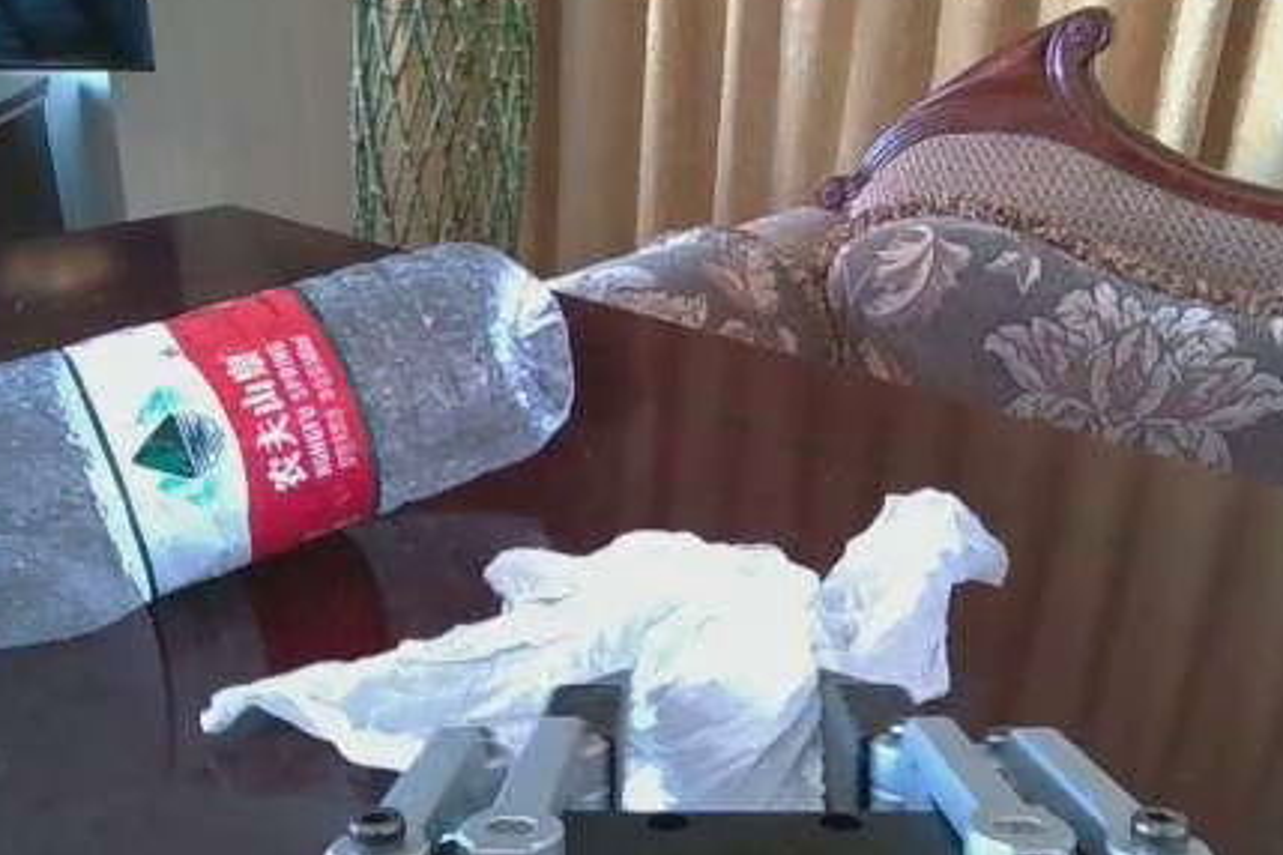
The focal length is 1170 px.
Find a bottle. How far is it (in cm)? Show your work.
Position in the image: (34, 494)
Edge pixels: (101, 338), (170, 589)
Size in the image = √((170 - 101)² + (589 - 338)²) = 260 px
Real size ≈ 6.0 cm
Distance = focal length · real size / size in the image = 1170 · 6.0 / 260 = 27.0 cm
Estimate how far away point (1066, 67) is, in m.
1.50
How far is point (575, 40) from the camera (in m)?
2.54
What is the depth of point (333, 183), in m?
2.80
